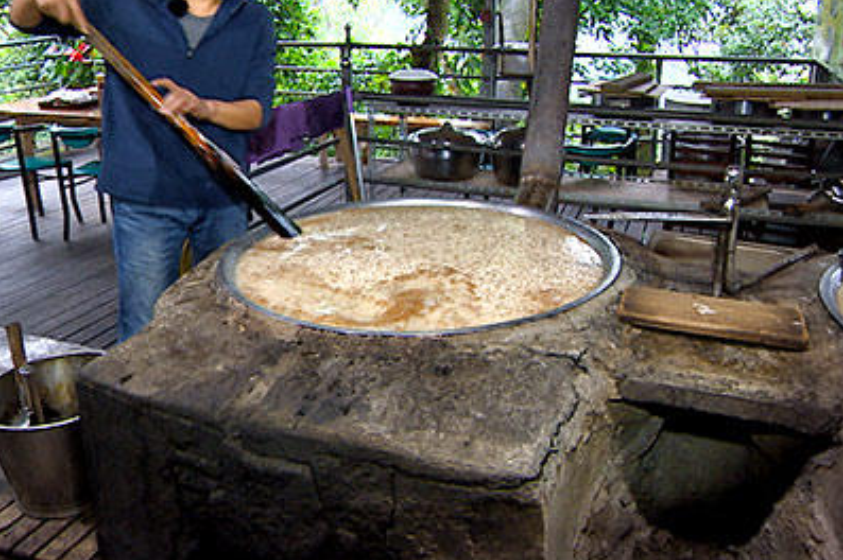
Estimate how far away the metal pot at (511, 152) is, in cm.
464.8
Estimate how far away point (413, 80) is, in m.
5.40
